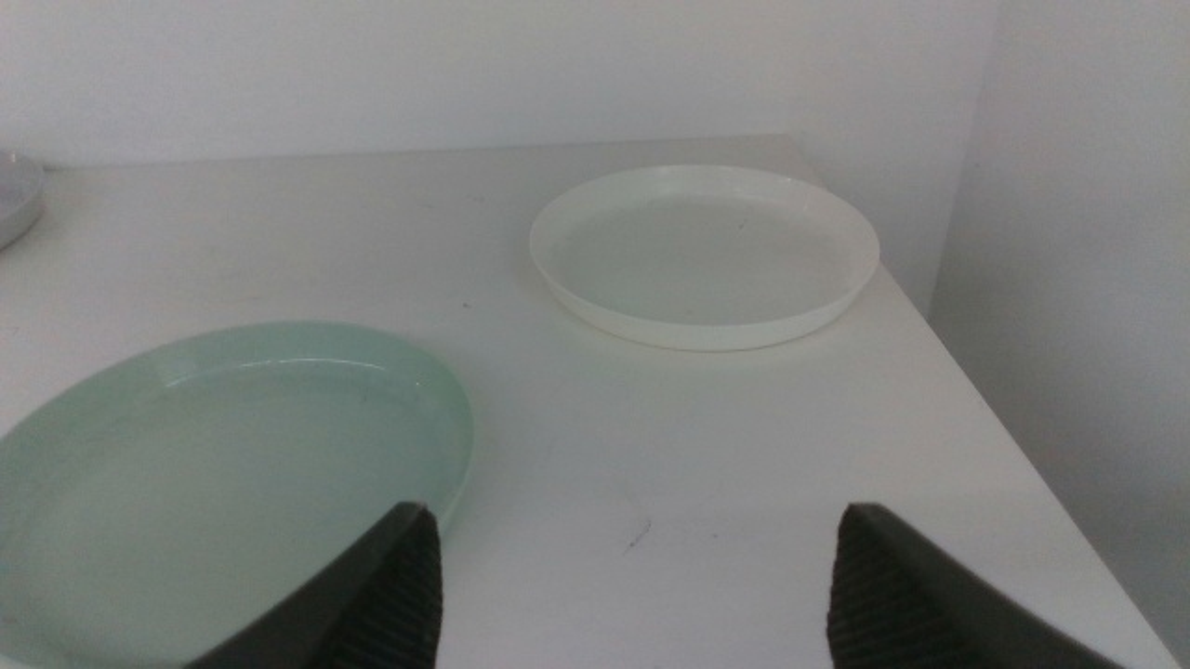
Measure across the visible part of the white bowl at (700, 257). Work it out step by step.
Actual size ≈ 18.6 cm
Edges: (534, 258), (878, 258)
Apparent size = 878 − 534 = 344 px
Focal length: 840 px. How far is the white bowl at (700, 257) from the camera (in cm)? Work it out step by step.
Depth = focal length × actual size ÷ apparent size = 840 × 18.6 ÷ 344 = 45.4 cm
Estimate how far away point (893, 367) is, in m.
0.39
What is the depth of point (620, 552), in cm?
29.6
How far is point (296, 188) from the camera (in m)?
0.57
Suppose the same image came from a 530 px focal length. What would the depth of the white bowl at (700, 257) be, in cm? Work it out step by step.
Depth = focal length × actual size ÷ apparent size = 530 × 18.6 ÷ 344 = 28.7 cm
